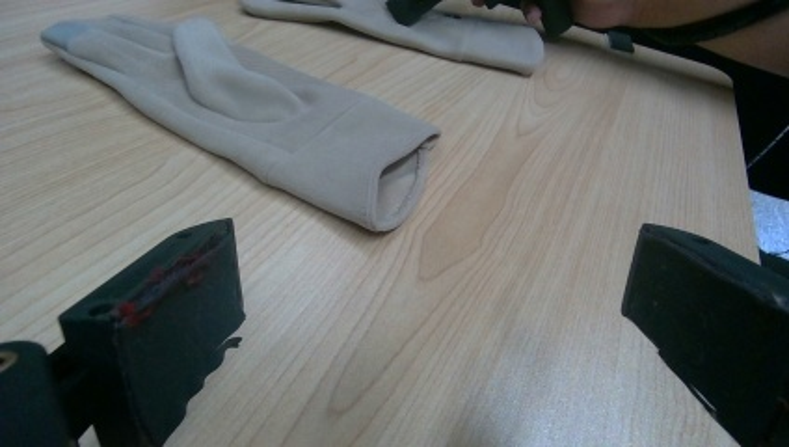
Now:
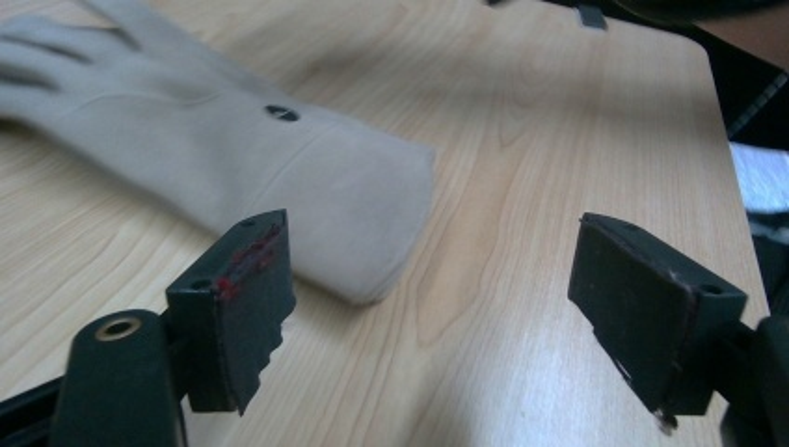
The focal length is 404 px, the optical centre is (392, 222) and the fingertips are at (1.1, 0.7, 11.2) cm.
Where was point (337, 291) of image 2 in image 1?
[354, 221]
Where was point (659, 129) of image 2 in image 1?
[674, 137]
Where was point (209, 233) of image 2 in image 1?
[246, 171]
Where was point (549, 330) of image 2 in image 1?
[544, 284]
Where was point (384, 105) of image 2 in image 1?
[413, 92]
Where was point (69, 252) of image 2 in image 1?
[125, 172]
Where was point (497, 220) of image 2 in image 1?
[505, 192]
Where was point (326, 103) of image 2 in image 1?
[361, 85]
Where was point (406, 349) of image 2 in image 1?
[407, 280]
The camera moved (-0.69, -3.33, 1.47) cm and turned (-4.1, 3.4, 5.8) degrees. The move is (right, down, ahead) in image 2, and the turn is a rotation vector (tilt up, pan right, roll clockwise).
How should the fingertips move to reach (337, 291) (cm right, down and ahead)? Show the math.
In image 1: (354, 221)
Lens distortion: small
Corrected for the turn = (354, 221) rotated by (4.1, -3.4, -5.8) degrees = (328, 197)
Shift in y = 197 - 291 = -94 px
Pixels from centre = 197 - 222 = -25 px
Depth = (focal length · move down - pixels from centre · move ahead) / shift = (404 · (-3.33) - (-25) · 1.47) / (-94) = (-1345.32 - (-36.75)) / (-94) = -1308.57 / (-94) = 13.9 cm
Right of the camera = (x - centre x) · depth / focal length = (337 - 392) · 13.9 / 404 = -1.9 cm
Down from the camera = (y - centre y) · depth / focal length = (291 - 222) · 13.9 / 404 = 2.4 cm
From the fingertips = (right, down, depth) - fingertips = (-1.9, 2.4, 13.9) - (1.1, 0.7, 11.2) = (-3.0, 1.7, 2.7) cm
Would closing now pinch that exact spot? no
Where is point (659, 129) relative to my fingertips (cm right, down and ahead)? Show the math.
In image 1: (674, 137)
Lens distortion: small
Corrected for the turn = (674, 137) rotated by (4.1, -3.4, -5.8) degrees = (634, 84)
Shift in y = 84 - 129 = -45 px
Pixels from centre = 84 - 222 = -138 px
Depth = (focal length · move down - pixels from centre · move ahead) / shift = (404 · (-3.33) - (-138) · 1.47) / (-45) = (-1345.32 - (-202.86)) / (-45) = -1142.46 / (-45) = 25.4 cm
Right of the camera ≈ 17.0 cm
Down from the camera ≈ -6.0 cm
From the fingertips = (right, down, depth) - fingertips = (17.0, -6.0, 25.4) - (1.1, 0.7, 11.2) = (15.9, -6.7, 14.2) cm
Would closing now pinch that exact spot? no
